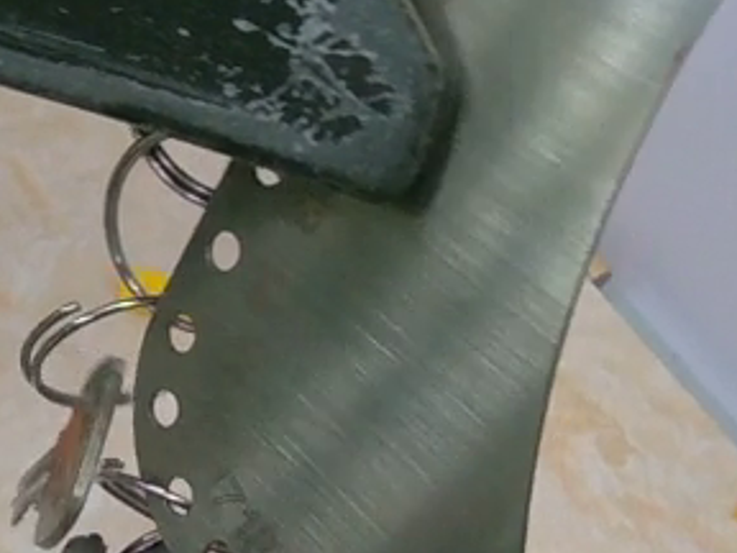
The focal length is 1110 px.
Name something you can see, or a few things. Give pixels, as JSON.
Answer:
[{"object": "silvery key", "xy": [65, 459]}]

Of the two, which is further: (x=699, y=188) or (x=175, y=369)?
(x=699, y=188)

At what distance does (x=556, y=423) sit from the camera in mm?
706

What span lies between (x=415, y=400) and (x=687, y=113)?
68.6 cm

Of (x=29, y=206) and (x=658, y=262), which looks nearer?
(x=29, y=206)

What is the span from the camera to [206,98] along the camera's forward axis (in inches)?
3.97

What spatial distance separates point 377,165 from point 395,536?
3.6cm

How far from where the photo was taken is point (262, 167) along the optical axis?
10.3 cm

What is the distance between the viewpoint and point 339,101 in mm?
98

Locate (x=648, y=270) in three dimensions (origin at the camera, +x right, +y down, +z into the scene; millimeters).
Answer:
(185, -2, 804)

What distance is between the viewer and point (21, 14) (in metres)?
0.104

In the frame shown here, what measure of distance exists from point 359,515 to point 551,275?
0.100 feet

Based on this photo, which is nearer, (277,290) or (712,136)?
(277,290)

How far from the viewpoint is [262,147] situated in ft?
0.329

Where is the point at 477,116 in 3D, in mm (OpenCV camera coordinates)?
(9, -13, 99)

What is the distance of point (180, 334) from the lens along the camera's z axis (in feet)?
0.433

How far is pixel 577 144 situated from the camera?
95mm
